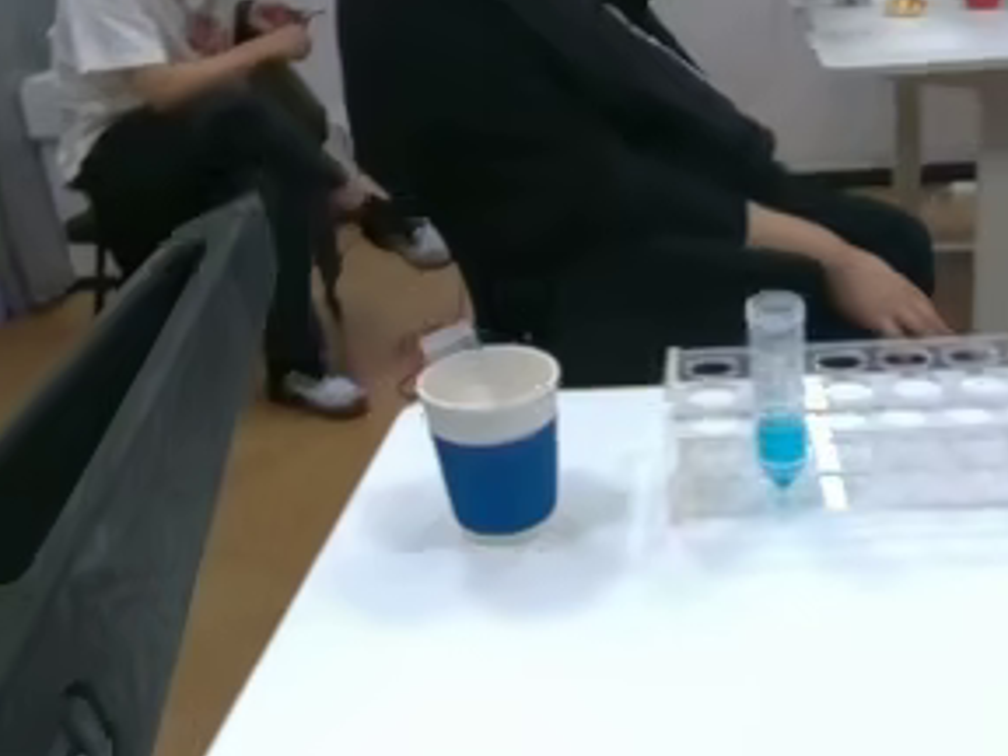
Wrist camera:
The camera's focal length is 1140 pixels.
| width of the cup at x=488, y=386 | 2.5 in. |
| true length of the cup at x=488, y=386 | 4.1 in. |
